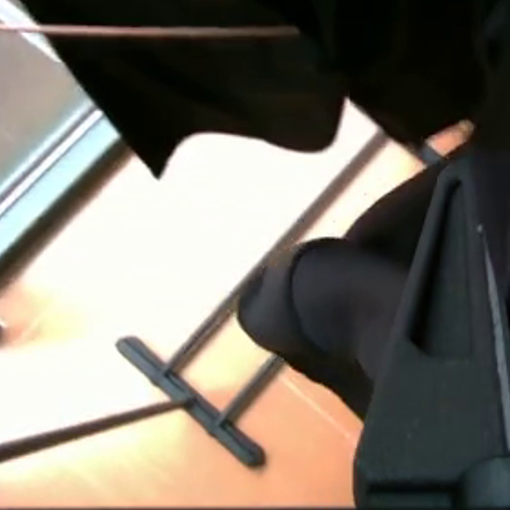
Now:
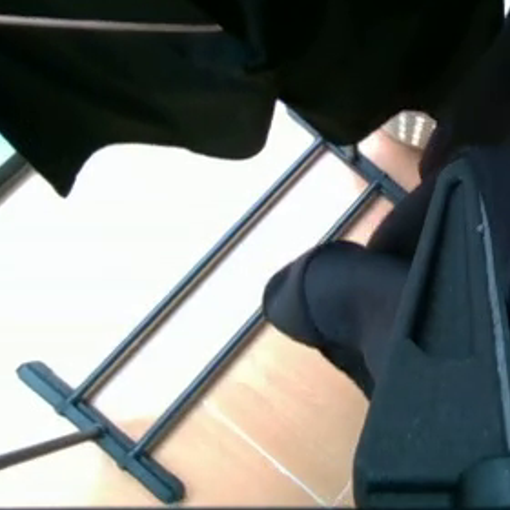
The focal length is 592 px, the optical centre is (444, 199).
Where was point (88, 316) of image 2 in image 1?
[175, 295]
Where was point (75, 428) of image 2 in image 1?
[167, 397]
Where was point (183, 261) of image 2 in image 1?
[258, 245]
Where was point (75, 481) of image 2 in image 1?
[167, 446]
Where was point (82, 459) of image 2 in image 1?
[174, 426]
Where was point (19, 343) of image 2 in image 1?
[119, 318]
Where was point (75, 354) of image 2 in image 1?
[165, 330]
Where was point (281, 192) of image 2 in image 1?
[347, 179]
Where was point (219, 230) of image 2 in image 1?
[291, 216]
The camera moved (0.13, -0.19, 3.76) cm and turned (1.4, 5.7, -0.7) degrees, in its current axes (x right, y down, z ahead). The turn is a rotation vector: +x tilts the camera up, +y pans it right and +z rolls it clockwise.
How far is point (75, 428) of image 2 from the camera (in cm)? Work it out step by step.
Match in image 1: (167, 397)
Lens distortion: too large to triangulate
Estimated depth ≈ 115.2 cm
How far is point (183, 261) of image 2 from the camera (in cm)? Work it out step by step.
Match in image 1: (258, 245)
Lens distortion: small
With the camera's turn undone = (258, 245) rotated by (-1.4, -5.7, 0.7) degrees = (190, 259)
Shift in x = 190 − 183 = 7 px, too small to triangulate
Estimated depth ≈ 127.1 cm
